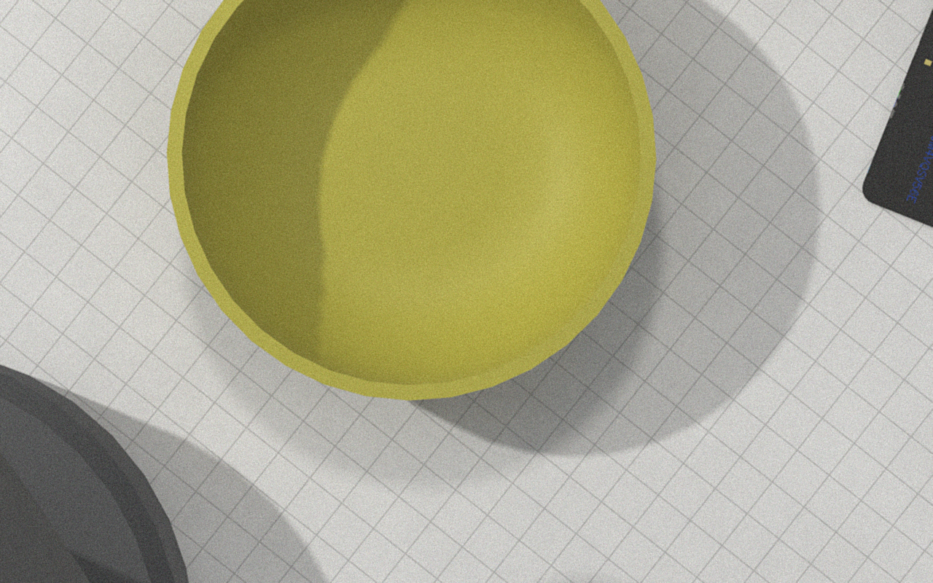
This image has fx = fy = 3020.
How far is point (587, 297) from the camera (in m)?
0.599
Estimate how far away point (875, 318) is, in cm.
62.4
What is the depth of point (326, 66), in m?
0.620
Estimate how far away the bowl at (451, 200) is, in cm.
59.6
